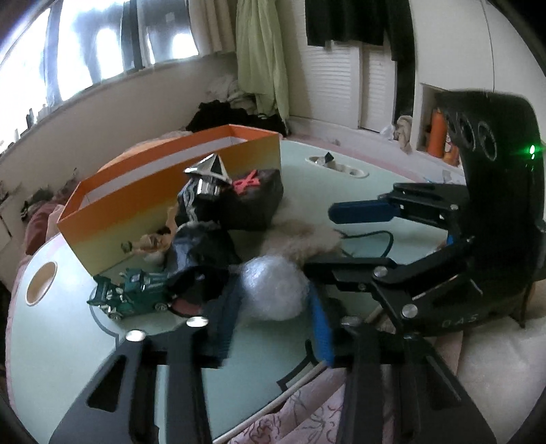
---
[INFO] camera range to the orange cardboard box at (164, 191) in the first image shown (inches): 6.2
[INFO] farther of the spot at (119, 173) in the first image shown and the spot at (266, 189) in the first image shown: spot at (119, 173) in the first image shown
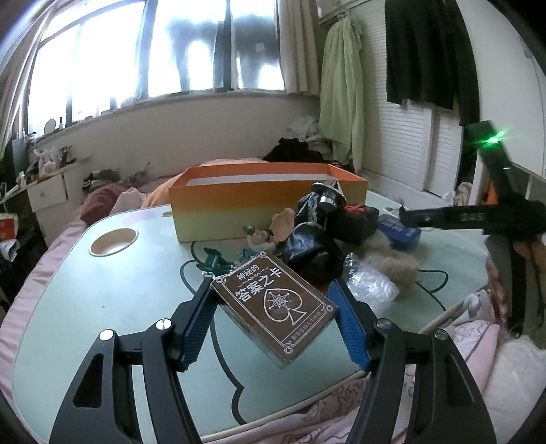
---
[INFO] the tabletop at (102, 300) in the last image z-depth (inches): 5.3
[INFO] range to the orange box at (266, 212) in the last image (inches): 8.5
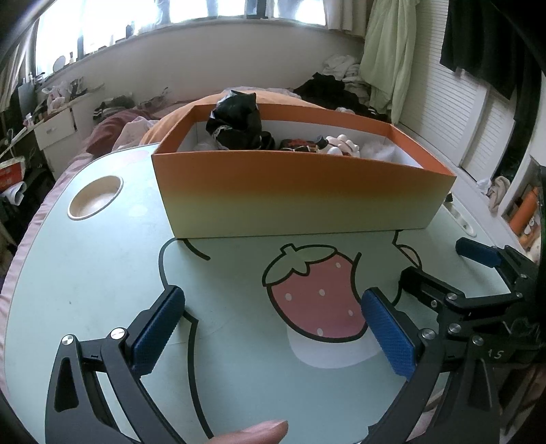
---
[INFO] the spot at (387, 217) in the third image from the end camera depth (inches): 6.1
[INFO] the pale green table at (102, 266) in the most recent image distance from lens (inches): 4.7
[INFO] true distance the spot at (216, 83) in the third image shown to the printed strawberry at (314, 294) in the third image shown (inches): 56.9
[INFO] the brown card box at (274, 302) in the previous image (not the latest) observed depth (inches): 3.8
